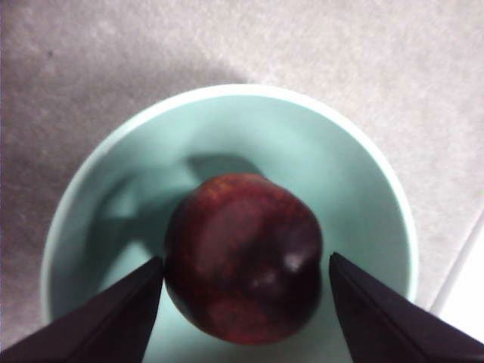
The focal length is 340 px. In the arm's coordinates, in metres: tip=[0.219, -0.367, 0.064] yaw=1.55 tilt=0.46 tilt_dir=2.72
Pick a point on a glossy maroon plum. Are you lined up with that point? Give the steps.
Glossy maroon plum: at (243, 257)
Going straight down, the gripper lands at: (250, 264)
Gap right in the picture ≈ -0.006 m
Gap up in the picture ≈ 0.006 m
Picture right, in the arm's axes = (cos(yaw), sin(yaw)) = (cos(1.55), sin(1.55)) = (0.021, 1.000)
Picture up, in the arm's axes = (-sin(yaw), cos(yaw)) = (-1.000, 0.021)
Move = gap right · picture right + gap up · picture up = -0.006 · (0.021, 1.000) + 0.006 · (-1.000, 0.021) = (-0.006, -0.006) m
New position = tip + move = (0.219, -0.367) + (-0.006, -0.006) = (0.213, -0.373) m
Distance to move = √((-0.006)² + (-0.006)²) = 0.008 m
Lined up (within 0.02 m)? 0.008 < 0.02, so yes
